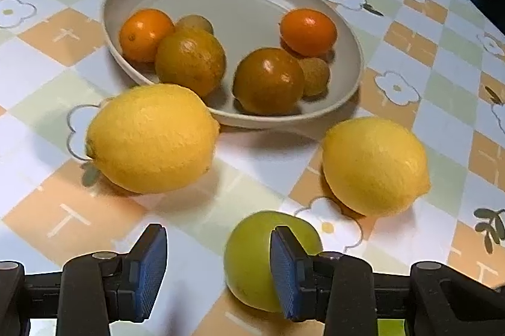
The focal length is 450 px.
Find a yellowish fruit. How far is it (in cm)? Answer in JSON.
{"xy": [151, 139], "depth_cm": 21.0}
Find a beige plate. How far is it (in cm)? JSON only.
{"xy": [244, 0], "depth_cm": 38.2}
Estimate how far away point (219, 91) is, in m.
0.302
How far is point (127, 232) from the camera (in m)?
0.224
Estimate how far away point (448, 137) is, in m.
0.328
